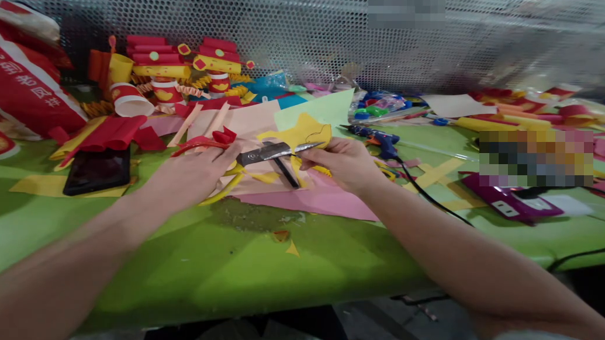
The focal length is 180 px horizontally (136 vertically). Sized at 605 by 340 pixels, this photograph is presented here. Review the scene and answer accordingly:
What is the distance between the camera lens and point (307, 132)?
0.219 meters

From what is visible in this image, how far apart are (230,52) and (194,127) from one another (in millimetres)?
272

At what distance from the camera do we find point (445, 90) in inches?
32.83

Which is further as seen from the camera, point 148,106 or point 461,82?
point 461,82

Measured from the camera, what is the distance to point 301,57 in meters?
0.514

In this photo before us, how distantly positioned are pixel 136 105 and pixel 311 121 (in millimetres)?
382

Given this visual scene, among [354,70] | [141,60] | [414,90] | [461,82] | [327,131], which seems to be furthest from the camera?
[461,82]

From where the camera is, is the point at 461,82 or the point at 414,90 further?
the point at 461,82

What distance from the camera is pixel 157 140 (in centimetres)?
28.8

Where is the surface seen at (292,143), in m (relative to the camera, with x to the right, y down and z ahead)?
(-0.012, -0.042, 0.222)

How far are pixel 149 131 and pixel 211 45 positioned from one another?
301mm

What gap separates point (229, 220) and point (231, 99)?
1.322ft

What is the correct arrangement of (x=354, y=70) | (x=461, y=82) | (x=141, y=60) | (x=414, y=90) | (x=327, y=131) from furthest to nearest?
(x=461, y=82) → (x=414, y=90) → (x=354, y=70) → (x=141, y=60) → (x=327, y=131)

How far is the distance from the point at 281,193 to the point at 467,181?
0.347 meters

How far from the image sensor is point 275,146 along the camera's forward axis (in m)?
0.224

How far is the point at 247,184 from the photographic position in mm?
278

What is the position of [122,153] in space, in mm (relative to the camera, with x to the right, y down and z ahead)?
(-306, -36, 250)

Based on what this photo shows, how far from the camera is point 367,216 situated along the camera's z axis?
0.302 meters

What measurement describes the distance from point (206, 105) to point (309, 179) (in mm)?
355

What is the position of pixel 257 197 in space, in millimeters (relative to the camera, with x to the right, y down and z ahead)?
(-66, 54, 268)

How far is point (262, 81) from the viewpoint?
503 mm

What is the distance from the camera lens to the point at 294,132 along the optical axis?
213 mm

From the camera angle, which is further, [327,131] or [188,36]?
[188,36]
